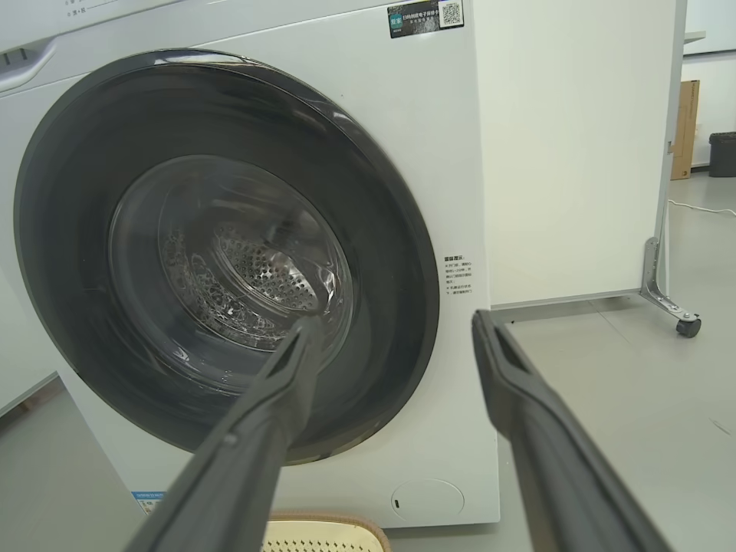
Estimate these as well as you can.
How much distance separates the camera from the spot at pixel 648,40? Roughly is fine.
0.82 m

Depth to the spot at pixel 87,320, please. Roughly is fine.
0.47 m

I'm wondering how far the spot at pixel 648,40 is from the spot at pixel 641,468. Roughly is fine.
0.93 m

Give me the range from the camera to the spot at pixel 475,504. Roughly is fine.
0.54 m

